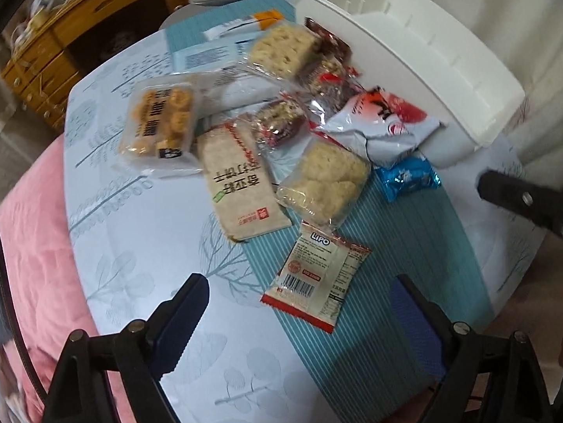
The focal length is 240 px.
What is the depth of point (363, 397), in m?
0.187
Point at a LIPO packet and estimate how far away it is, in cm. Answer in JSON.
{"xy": [317, 271], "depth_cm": 20.4}
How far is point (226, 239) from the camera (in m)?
0.220
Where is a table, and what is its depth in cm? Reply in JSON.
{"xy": [141, 220], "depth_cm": 21.6}
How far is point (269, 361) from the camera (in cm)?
19.3
